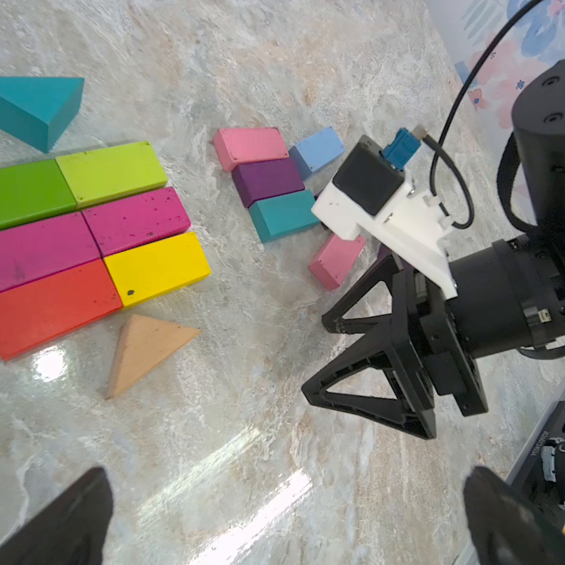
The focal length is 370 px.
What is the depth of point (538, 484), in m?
0.396
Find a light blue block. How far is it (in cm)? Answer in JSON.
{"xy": [28, 105], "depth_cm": 20.3}
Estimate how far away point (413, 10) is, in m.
0.594
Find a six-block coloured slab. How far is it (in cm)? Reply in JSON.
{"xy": [35, 312], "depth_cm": 19.0}
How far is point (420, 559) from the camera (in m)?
0.294
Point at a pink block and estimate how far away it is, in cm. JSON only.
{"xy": [9, 257], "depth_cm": 19.1}
